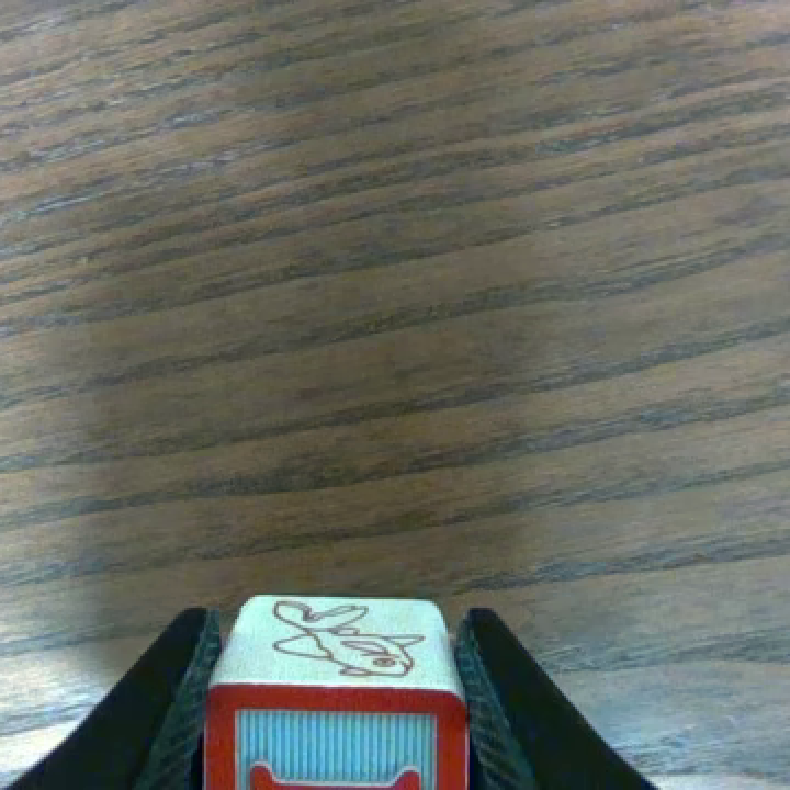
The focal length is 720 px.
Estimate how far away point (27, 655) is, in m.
0.112
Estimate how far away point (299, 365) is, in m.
0.108
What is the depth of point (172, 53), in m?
0.107
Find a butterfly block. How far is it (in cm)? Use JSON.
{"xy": [336, 698], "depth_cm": 7.6}
